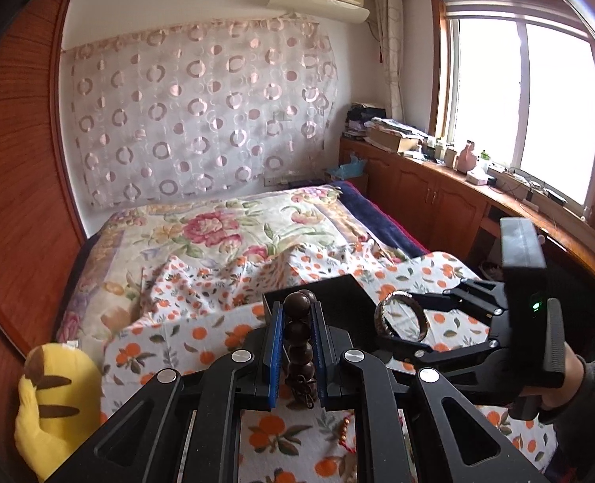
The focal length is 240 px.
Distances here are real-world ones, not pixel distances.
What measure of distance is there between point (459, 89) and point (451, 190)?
101.0 centimetres

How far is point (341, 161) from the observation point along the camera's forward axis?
2267mm

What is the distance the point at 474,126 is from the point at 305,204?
152.2cm

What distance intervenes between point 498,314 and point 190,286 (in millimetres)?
765

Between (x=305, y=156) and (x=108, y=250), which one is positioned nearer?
(x=108, y=250)

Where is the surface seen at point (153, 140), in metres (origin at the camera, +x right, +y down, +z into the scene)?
(-1.126, -0.805, 1.556)

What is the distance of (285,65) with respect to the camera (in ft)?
5.352

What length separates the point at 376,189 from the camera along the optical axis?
190.4 cm

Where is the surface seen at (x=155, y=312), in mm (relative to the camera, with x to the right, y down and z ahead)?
(-385, 189, 559)

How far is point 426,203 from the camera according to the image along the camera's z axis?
1461mm

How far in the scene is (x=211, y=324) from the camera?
1.036 ft

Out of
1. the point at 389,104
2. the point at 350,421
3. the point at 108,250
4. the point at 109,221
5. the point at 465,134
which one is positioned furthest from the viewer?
the point at 389,104

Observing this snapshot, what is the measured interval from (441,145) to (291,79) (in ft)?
4.327

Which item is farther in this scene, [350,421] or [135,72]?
[135,72]

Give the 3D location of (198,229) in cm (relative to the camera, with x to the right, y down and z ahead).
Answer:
(-45.9, -5.9, 106.7)

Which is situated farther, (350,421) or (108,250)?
(108,250)

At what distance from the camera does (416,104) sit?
1694 millimetres

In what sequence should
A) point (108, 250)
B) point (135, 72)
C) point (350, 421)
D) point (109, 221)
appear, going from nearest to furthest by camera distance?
point (350, 421)
point (108, 250)
point (109, 221)
point (135, 72)

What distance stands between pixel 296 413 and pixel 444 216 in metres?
1.501

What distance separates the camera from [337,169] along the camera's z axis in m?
1.888

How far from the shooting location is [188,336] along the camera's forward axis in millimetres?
296

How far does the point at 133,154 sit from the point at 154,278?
54.87 inches

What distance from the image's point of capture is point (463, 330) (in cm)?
30.3
